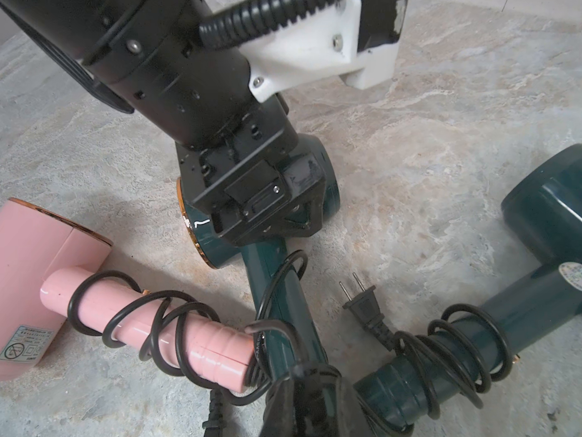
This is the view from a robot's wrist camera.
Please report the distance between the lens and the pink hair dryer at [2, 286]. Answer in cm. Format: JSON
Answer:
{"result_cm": 20.7}
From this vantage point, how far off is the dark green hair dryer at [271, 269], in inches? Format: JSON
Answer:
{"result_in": 7.5}
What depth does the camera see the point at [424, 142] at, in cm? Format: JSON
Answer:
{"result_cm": 28.4}
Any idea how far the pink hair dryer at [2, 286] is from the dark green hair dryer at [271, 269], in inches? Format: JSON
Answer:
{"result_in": 7.3}
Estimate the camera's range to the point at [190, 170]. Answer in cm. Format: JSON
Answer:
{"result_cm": 16.2}
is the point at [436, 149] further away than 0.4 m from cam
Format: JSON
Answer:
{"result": false}
